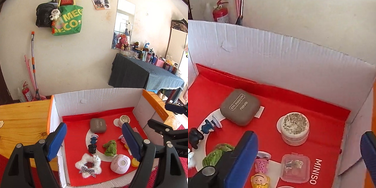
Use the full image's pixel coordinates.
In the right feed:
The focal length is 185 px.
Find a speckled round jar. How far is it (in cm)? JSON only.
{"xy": [294, 127], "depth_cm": 20.9}
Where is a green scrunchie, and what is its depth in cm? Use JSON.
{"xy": [214, 154], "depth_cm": 17.1}
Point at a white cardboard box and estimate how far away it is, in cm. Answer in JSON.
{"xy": [279, 45], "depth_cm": 20.9}
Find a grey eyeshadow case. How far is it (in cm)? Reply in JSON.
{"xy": [240, 108], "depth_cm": 23.0}
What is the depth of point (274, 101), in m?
0.26
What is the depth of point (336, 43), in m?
1.35
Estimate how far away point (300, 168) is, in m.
0.19
